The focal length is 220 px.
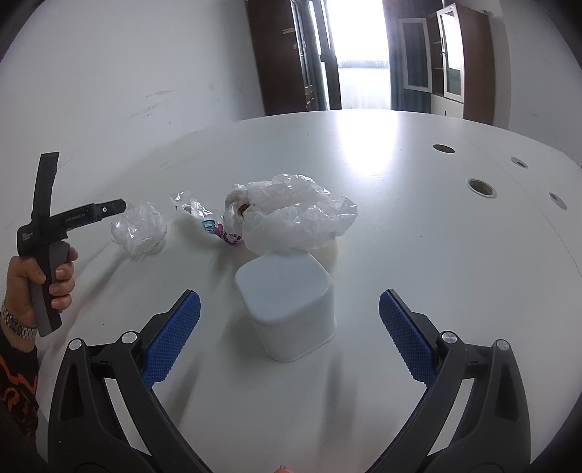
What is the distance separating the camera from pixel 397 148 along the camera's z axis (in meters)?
0.45

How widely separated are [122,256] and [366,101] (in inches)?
142.35

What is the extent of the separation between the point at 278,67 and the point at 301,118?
5.389 ft

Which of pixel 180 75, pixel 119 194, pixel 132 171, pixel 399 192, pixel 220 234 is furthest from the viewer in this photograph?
pixel 180 75

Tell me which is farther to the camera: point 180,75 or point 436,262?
point 180,75

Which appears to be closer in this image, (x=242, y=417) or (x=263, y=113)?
(x=242, y=417)

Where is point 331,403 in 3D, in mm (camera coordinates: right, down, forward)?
(30, 125, 122)

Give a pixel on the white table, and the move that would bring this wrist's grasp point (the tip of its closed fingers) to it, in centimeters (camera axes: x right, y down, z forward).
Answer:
[418, 226], offset (16.3, -4.2, 12.0)

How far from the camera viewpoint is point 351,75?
8.848ft

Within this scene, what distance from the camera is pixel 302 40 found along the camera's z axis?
178.7cm

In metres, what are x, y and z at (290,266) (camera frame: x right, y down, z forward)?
(0.001, 0.024, 0.149)

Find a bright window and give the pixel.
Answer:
(360, 55)

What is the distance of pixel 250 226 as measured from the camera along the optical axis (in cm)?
18.4

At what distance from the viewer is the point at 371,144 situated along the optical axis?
48.8 centimetres

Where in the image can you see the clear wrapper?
(140, 229)

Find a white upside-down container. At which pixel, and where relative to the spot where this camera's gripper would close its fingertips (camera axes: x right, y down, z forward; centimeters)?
(287, 302), offset (-0.2, 0.7, -0.1)

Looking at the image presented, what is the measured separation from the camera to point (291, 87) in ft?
6.55

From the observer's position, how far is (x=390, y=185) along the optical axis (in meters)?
0.33

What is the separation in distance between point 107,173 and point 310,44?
2.91 m

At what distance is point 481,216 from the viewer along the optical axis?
0.24m

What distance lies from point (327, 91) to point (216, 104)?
88.31 inches
